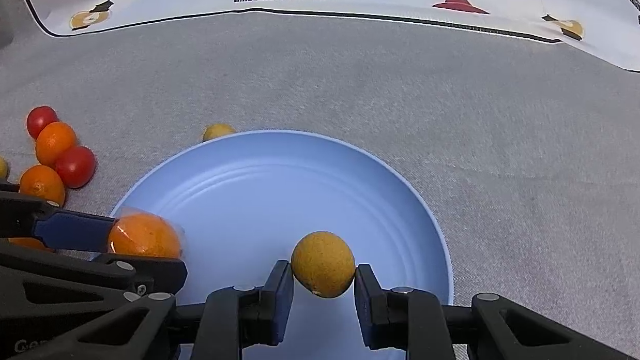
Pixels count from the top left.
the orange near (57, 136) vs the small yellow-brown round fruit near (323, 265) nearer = The small yellow-brown round fruit.
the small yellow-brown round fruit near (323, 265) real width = 2.5 cm.
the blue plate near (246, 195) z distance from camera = 24.5 cm.
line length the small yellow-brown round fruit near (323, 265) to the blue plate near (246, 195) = 12.2 cm.
